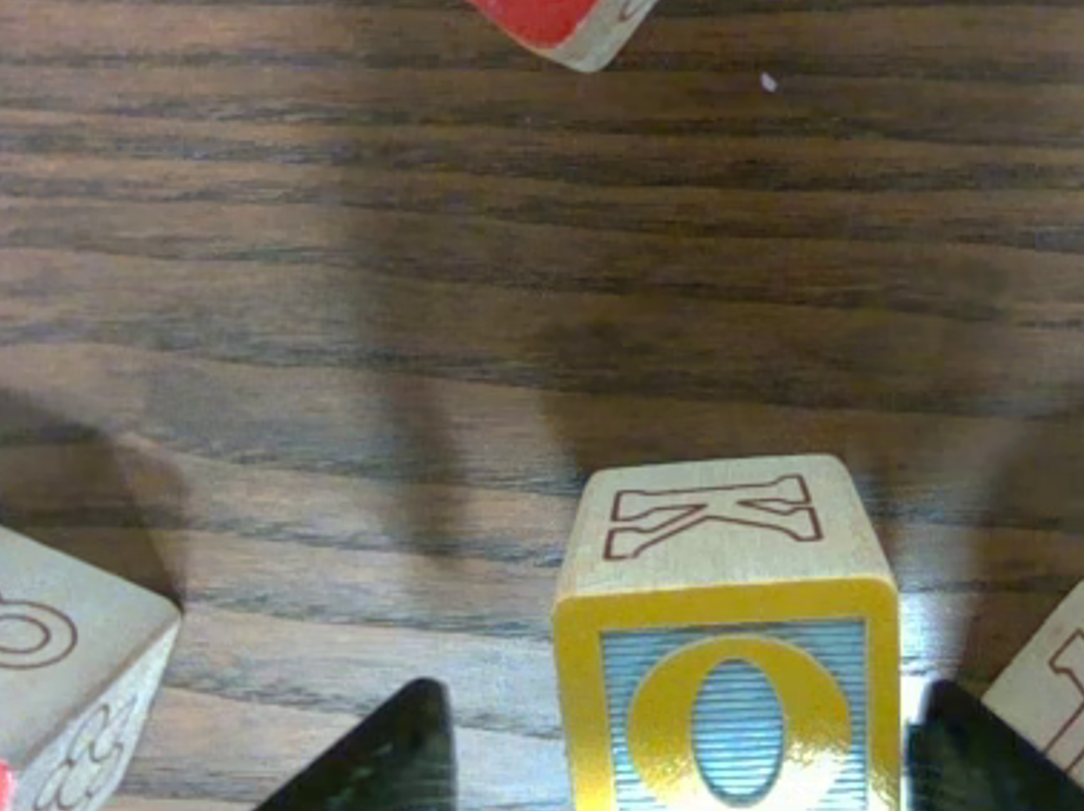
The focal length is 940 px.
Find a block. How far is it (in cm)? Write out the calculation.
Location: (729, 594)
Opposite edges: (559, 674), (897, 656)
Apparent span = sqrt((897 - 559)**2 + (674 - 656)**2) = 338 px
Real span ~ 2.9 cm
Distance from the camera = focal length * real span / apparent span = 940 * 2.9 / 338 = 8.1 cm
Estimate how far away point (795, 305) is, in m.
0.100
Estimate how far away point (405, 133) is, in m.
0.096
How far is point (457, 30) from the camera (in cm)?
9.3
